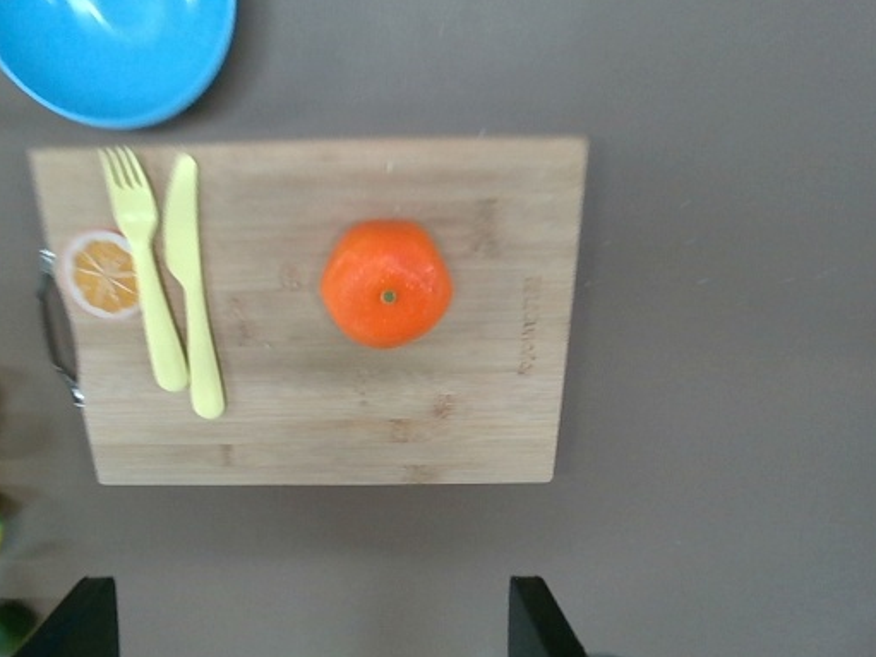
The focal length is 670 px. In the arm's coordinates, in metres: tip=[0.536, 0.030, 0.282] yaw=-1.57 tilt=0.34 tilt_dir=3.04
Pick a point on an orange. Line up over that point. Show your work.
Orange: pixel (388, 289)
Where the gripper would land: (349, 289)
Offset right in the picture ≈ 0.021 m
Offset up in the picture ≈ 0.001 m
Picture right, in the arm's axes = (cos(yaw), sin(yaw)) = (cos(-1.57), sin(-1.57)) = (0.001, -1.000)
Picture up, in the arm's axes = (-sin(yaw), cos(yaw)) = (1.000, 0.001)
Move = offset right * picture right + offset up * picture up = 0.021 * (0.001, -1.000) + 0.001 * (1.000, 0.001) = (0.001, -0.021) m
Goal = tip + move = (0.536, 0.030) + (0.001, -0.021) = (0.537, 0.009) m
Length of the move = sqrt(0.001^2 + (-0.021)^2) = 0.021 m
Already lined up (within 0.02 m)? 0.021 >= 0.02, so no
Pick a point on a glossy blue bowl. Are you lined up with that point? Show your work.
Glossy blue bowl: pixel (105, 16)
Where the gripper would land: (349, 289)
Offset right in the picture ≈ -0.133 m
Offset up in the picture ≈ 0.141 m
Picture right, in the arm's axes = (cos(yaw), sin(yaw)) = (cos(-1.57), sin(-1.57)) = (0.001, -1.000)
Picture up, in the arm's axes = (-sin(yaw), cos(yaw)) = (1.000, 0.001)
Move = offset right * picture right + offset up * picture up = -0.133 * (0.001, -1.000) + 0.141 * (1.000, 0.001) = (0.141, 0.133) m
Goal = tip + move = (0.536, 0.030) + (0.141, 0.133) = (0.677, 0.163) m
Length of the move = sqrt(0.141^2 + 0.133^2) = 0.194 m
Lined up (within 0.02 m)? 0.194 >= 0.02, so no
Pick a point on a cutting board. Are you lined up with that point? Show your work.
Cutting board: pixel (460, 405)
Where the gripper would land: (349, 289)
Offset right in the picture ≈ 0.070 m
Offset up in the picture ≈ -0.104 m
Picture right, in the arm's axes = (cos(yaw), sin(yaw)) = (cos(-1.57), sin(-1.57)) = (0.001, -1.000)
Picture up, in the arm's axes = (-sin(yaw), cos(yaw)) = (1.000, 0.001)
Move = offset right * picture right + offset up * picture up = 0.070 * (0.001, -1.000) + (-0.104) * (1.000, 0.001) = (-0.104, -0.070) m
Goal = tip + move = (0.536, 0.030) + (-0.104, -0.070) = (0.432, -0.040) m
Length of the move = sqrt((-0.104)^2 + (-0.070)^2) = 0.125 m
Lined up (within 0.02 m)? 0.125 >= 0.02, so no
